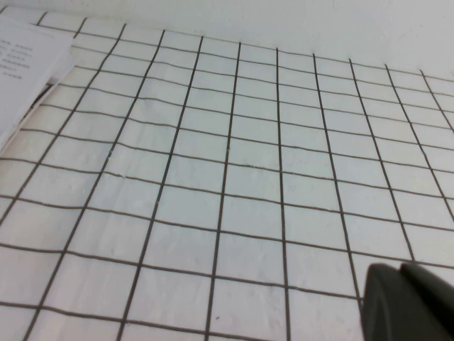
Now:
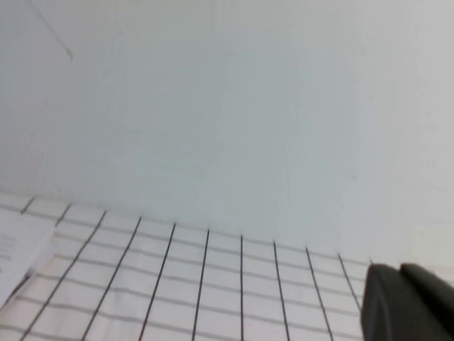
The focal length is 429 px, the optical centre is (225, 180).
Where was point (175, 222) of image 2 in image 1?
[203, 35]
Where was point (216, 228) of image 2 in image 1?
[249, 40]
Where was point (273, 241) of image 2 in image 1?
[312, 54]
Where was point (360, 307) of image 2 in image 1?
[406, 114]
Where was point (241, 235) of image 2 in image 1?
[276, 47]
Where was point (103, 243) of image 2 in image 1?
[126, 56]
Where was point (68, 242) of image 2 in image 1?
[89, 54]
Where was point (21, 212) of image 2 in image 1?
[35, 25]
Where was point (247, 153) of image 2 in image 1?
out of view
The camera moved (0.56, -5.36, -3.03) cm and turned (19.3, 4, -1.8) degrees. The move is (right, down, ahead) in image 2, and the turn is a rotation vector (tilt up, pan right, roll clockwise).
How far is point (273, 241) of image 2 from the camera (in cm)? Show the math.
Same point in image 1: (312, 54)
Lens distortion: small
With the camera's turn undone = (312, 54) rotated by (-19.3, -4, 1.8) degrees = (280, 205)
Shift in y = 205 - 241 = -36 px
Pixels from centre = 205 - 180 = 25 px
Depth = (focal length * move down - pixels from centre * move ahead) / shift = (429 * (-5.36) - 25 * (-3.03)) / (-36) = (-2299.44 - (-75.75)) / (-36) = -2223.69 / (-36) = 61.8 cm
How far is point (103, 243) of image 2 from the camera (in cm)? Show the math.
Same point in image 1: (126, 56)
Lens distortion: small
With the camera's turn undone = (126, 56) rotated by (-19.3, -4, 1.8) degrees = (100, 200)
Shift in y = 200 - 243 = -43 px
Pixels from centre = 200 - 180 = 20 px
Depth = (focal length * move down - pixels from centre * move ahead) / shift = (429 * (-5.36) - 20 * (-3.03)) / (-43) = (-2299.44 - (-60.6)) / (-43) = -2238.84 / (-43) = 52.1 cm
